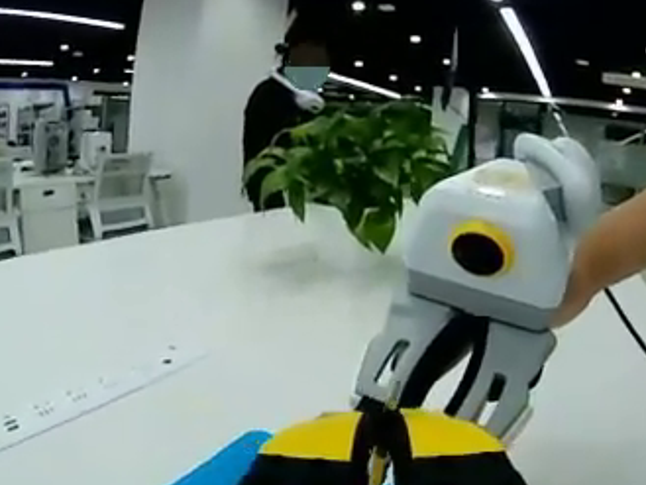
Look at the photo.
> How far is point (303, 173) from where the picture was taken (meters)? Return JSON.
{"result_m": 0.732}
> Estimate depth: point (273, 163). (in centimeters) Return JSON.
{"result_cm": 76.6}
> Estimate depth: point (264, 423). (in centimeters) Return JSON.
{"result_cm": 34.8}
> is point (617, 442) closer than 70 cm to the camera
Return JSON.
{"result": true}
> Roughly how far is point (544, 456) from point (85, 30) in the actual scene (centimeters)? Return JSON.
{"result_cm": 586.4}
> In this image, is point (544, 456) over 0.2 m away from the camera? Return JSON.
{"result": true}
